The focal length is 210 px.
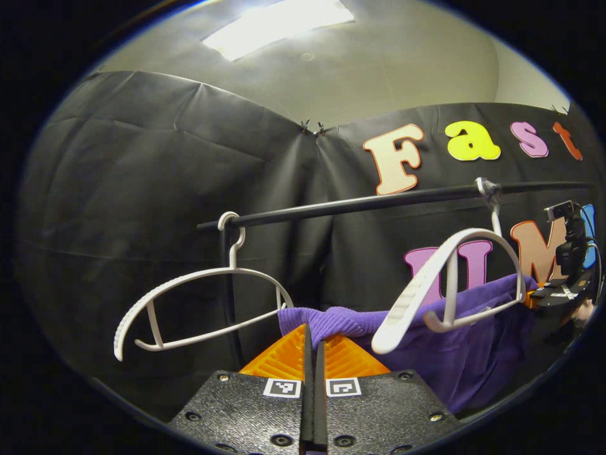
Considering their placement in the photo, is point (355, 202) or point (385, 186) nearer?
point (355, 202)

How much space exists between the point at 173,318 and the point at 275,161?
64.8 cm

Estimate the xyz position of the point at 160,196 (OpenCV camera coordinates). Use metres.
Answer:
(-0.333, -0.081, 0.381)

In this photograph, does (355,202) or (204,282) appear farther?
(204,282)

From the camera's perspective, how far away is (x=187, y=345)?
1.176 ft

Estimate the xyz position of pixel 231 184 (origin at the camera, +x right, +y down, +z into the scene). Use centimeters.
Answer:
(-20.5, -14.0, 54.2)

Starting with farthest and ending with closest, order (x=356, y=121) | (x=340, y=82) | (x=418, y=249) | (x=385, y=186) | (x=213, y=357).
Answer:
(x=340, y=82) → (x=356, y=121) → (x=385, y=186) → (x=418, y=249) → (x=213, y=357)

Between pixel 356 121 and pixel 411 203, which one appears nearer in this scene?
pixel 411 203

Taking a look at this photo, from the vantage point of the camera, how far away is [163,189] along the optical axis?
0.389 m

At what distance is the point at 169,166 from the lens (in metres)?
0.402

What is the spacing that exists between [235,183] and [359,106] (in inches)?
57.50

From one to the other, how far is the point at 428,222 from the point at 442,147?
0.348 m

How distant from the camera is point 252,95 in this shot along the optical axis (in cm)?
128.9

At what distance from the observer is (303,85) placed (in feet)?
4.281

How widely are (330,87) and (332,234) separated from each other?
4.743 ft

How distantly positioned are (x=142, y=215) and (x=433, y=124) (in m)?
1.042

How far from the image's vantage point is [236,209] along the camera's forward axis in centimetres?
54.1

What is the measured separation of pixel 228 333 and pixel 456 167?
0.834 meters

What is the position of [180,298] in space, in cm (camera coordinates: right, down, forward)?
(-29.1, 18.8, 38.6)

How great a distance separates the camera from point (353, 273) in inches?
27.96

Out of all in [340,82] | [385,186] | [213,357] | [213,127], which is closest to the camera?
[213,357]

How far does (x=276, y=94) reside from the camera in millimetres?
1411

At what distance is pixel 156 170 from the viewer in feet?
1.229
